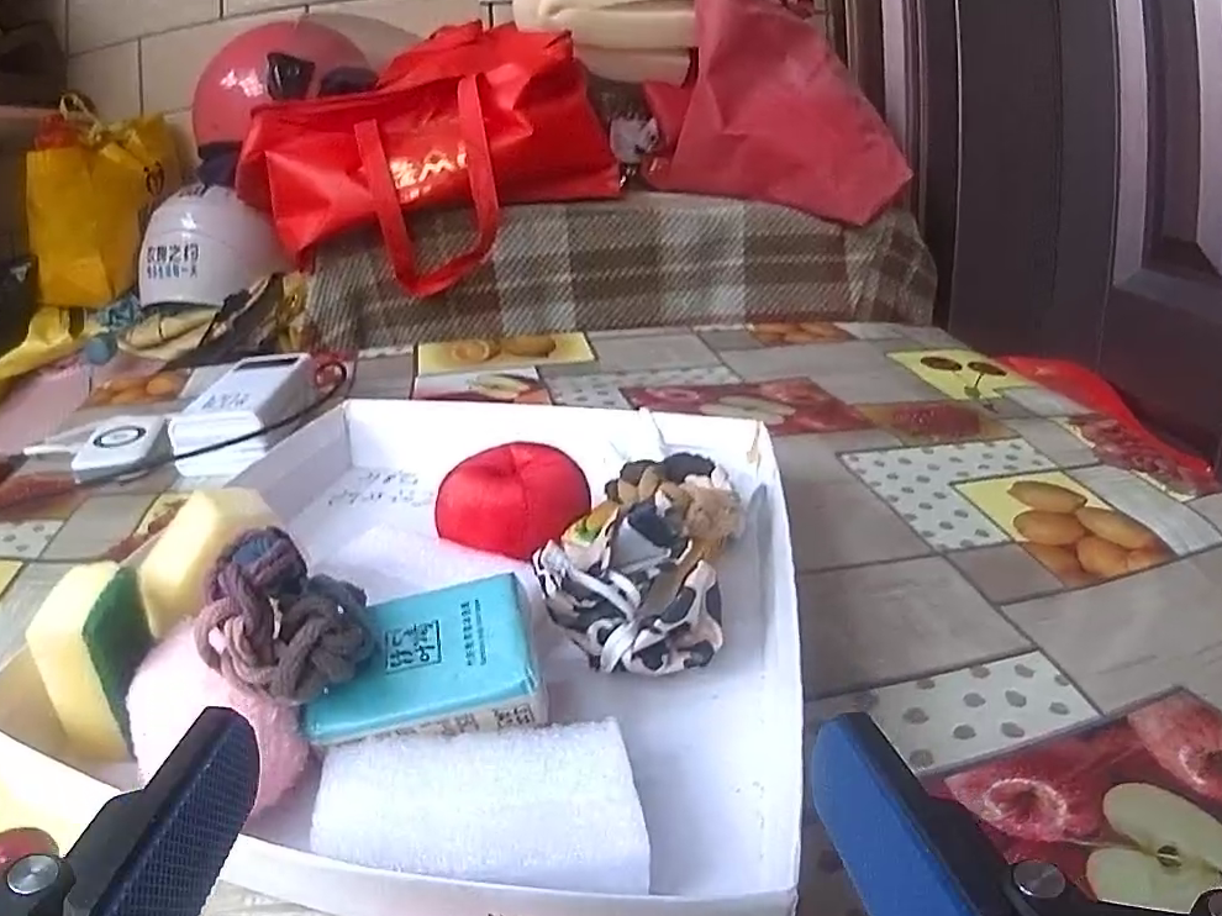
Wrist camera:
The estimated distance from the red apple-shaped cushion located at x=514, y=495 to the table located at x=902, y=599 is 0.177 m.
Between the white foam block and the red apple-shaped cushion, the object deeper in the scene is the red apple-shaped cushion.
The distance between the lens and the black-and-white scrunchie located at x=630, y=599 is 0.256 m.
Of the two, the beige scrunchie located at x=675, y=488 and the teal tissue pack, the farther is the beige scrunchie.
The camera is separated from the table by 0.309 m.
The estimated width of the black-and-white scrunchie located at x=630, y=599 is 0.063 m.
